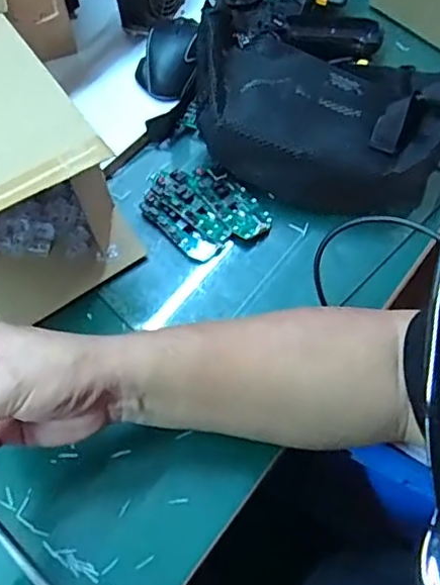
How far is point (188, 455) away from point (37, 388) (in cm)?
15.3

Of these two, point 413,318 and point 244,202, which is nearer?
point 413,318

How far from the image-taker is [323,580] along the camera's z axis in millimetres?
579

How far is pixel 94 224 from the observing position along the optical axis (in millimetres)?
509

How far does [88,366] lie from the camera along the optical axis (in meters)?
0.39

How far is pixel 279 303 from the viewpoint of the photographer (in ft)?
1.77

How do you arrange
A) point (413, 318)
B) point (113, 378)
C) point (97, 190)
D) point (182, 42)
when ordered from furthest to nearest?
1. point (182, 42)
2. point (97, 190)
3. point (413, 318)
4. point (113, 378)

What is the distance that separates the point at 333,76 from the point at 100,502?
439 mm

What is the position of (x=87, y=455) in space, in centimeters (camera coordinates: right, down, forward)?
(-10.5, 12.7, 48.1)

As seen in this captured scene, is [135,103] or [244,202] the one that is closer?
[244,202]

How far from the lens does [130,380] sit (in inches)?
15.74

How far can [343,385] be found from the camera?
41.6 cm

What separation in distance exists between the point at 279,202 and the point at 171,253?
0.12 meters

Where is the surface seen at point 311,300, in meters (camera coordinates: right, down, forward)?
(0.082, 0.006, 0.542)

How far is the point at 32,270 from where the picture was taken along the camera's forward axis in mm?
537

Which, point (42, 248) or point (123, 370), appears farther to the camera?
point (42, 248)

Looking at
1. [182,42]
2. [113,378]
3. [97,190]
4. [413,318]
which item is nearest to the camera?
[113,378]

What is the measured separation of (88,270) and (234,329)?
175 mm

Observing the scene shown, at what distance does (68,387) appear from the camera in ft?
1.24

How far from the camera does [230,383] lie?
1.354 feet

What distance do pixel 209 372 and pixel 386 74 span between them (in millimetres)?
367

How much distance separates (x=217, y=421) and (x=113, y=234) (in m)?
0.21

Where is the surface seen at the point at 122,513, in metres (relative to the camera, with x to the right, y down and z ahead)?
(-0.073, 0.164, 0.461)
